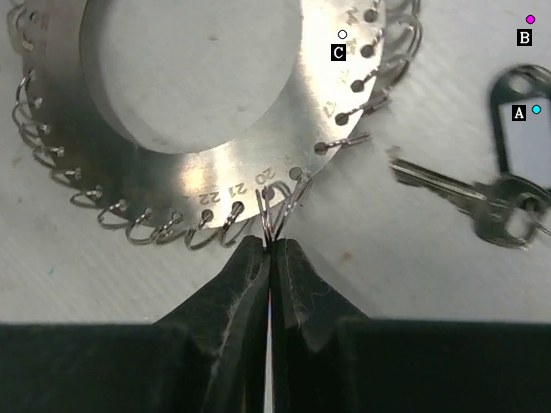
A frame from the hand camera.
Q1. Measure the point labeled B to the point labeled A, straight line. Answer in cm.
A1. Roughly 3.0 cm

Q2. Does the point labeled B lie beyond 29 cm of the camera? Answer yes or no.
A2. No

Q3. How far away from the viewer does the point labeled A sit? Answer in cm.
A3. Roughly 14.6 cm

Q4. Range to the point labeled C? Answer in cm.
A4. Roughly 15.3 cm

